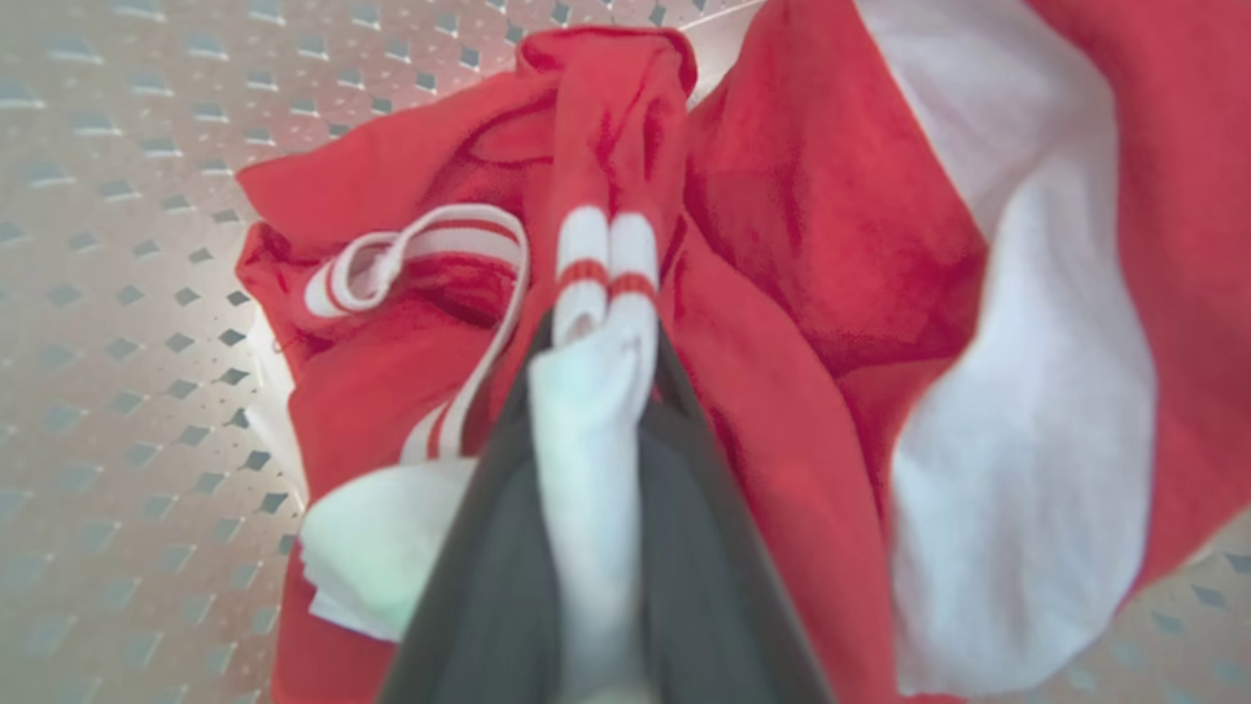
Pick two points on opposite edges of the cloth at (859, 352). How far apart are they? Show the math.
Actual span ≈ 13.0 cm
Edge pixels: (729, 73), (1016, 689)
Apparent span = √((1016 − 729)² + (689 − 73)²) = 680 px
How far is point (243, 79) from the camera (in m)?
0.117
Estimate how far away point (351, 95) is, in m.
0.137
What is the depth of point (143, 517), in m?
0.129
